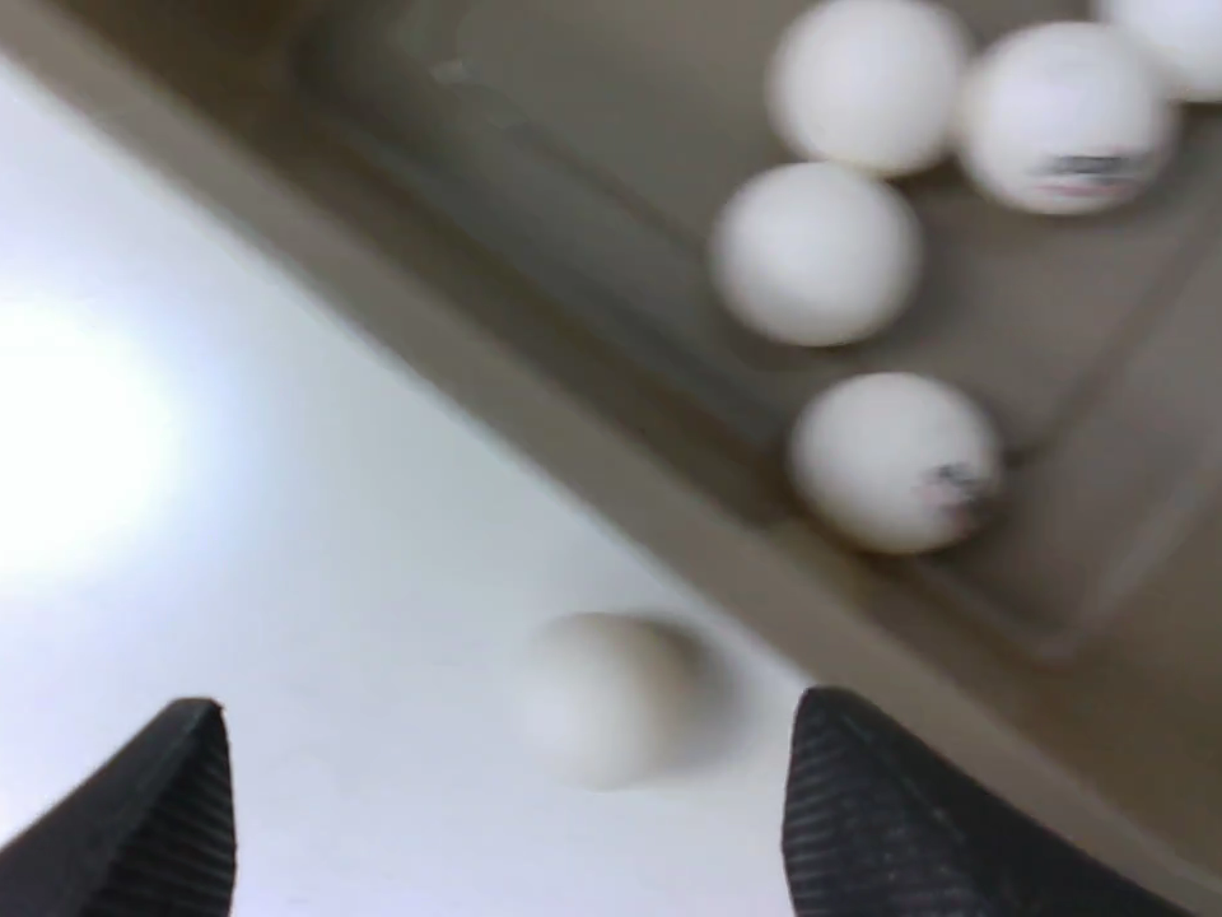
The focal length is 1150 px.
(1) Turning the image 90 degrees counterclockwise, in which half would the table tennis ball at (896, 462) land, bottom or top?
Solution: Top
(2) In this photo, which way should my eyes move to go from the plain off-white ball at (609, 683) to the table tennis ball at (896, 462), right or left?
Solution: Right
